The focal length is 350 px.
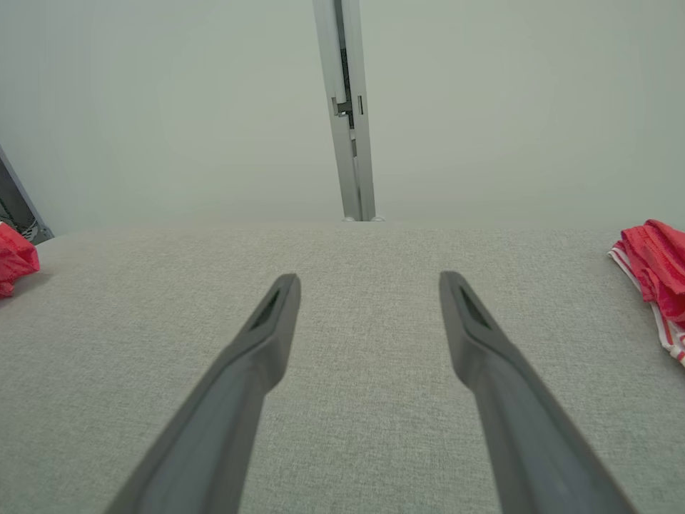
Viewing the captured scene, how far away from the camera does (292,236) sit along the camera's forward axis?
1.577 ft

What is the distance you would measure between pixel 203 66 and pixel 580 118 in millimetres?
755

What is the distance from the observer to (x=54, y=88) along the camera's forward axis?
0.848 m

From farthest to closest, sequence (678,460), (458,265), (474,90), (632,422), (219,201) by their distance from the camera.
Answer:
(219,201), (474,90), (458,265), (632,422), (678,460)

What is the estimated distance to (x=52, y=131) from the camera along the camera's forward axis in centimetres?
91.6

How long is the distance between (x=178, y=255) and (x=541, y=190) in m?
0.684

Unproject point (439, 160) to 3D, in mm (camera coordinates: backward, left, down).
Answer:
(-723, -202, -201)

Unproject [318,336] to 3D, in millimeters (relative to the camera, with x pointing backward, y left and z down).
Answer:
(-304, 20, 68)

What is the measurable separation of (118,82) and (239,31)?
0.333 metres

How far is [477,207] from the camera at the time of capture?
75.7 cm

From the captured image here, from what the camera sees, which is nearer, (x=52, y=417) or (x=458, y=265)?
(x=52, y=417)

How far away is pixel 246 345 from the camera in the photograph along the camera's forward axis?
0.262 feet

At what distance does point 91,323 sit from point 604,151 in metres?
0.849

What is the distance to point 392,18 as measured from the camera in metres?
0.613

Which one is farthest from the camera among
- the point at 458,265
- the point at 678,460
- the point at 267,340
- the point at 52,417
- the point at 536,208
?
the point at 536,208

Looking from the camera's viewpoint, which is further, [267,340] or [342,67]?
[342,67]

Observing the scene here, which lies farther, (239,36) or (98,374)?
(239,36)

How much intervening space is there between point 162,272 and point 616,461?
462 millimetres

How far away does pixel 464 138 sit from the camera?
68.8 centimetres

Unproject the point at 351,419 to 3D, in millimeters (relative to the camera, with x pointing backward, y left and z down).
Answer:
(-238, -6, 110)

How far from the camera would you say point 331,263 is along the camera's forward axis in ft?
1.326

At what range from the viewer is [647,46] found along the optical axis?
54.1 cm

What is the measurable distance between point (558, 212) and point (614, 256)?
419 mm
